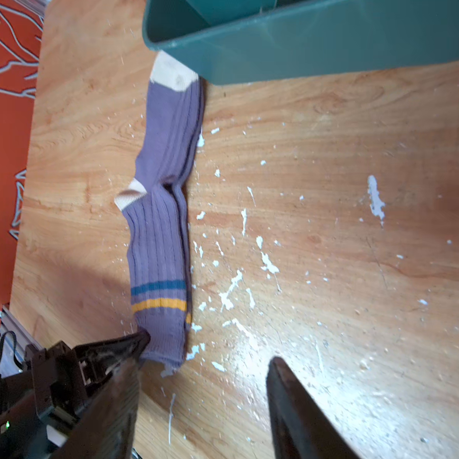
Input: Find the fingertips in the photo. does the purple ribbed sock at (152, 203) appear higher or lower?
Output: Higher
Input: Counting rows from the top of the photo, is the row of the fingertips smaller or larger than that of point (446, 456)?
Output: Smaller
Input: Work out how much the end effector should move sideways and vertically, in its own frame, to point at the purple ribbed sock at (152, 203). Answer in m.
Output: Left 0.058 m, down 0.031 m
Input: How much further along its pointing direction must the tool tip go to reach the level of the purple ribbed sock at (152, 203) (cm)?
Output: Around 22.3 cm
